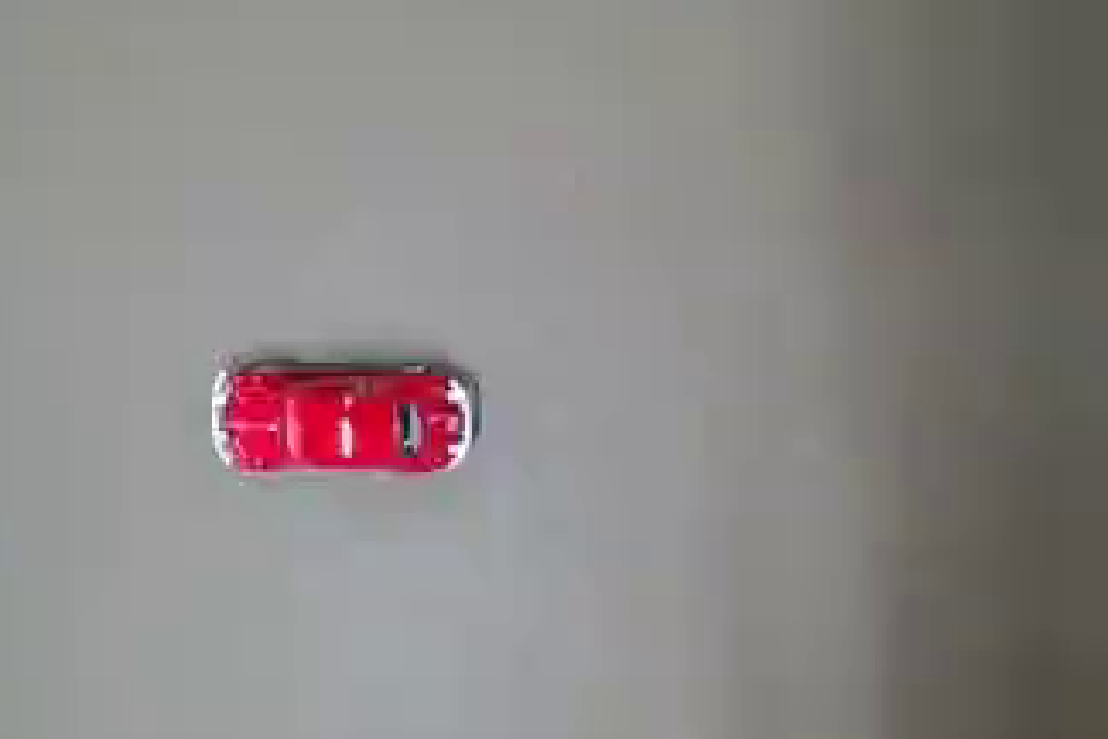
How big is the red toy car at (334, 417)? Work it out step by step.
Actual size: about 12.0 cm
Edge pixels: (213, 417), (480, 417)
Size in the image = 480 - 213 = 267 px
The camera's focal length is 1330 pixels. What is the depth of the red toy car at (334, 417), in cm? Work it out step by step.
Depth = focal length * actual size / size in the image = 1330 * 12.0 / 267 = 59.8 cm
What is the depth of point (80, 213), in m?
0.597
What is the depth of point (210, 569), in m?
0.626
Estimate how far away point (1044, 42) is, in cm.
56.9
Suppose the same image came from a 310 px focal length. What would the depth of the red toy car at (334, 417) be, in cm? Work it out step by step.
Depth = focal length * actual size / size in the image = 310 * 12.0 / 267 = 13.9 cm
